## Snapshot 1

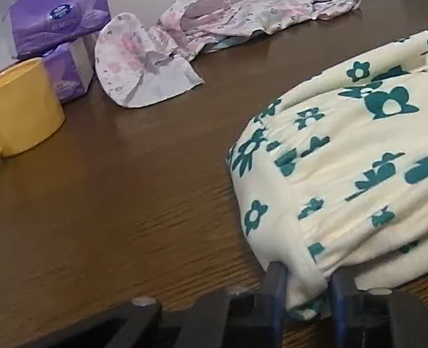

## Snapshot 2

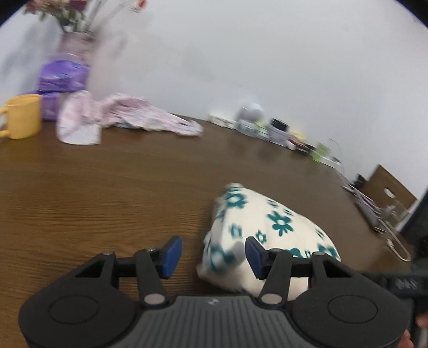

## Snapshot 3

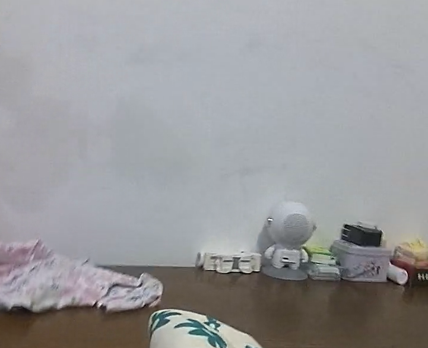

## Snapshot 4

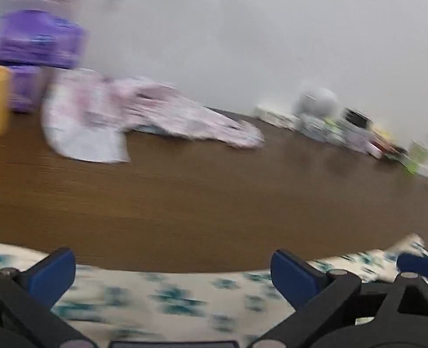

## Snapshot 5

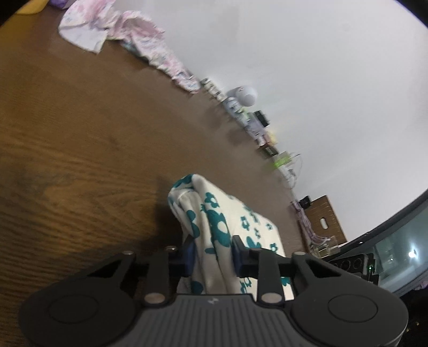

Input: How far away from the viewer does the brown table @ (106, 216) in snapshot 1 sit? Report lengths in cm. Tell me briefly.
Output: 28.4 cm or so.
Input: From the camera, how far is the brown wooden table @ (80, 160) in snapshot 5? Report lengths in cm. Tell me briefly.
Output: Approximately 13.1 cm.
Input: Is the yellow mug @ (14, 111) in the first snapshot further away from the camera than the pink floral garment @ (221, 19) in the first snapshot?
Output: nope
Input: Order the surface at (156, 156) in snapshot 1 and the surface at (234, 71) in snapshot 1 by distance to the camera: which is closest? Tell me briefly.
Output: That would be the surface at (156, 156) in snapshot 1.
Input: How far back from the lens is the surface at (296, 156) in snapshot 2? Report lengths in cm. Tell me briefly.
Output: I'd estimate 77.8 cm.
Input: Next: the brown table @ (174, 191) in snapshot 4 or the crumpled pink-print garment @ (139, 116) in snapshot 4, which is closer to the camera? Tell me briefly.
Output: It looks like the brown table is nearer.
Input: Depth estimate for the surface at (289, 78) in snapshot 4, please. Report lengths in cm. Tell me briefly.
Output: It's about 80.3 cm away.
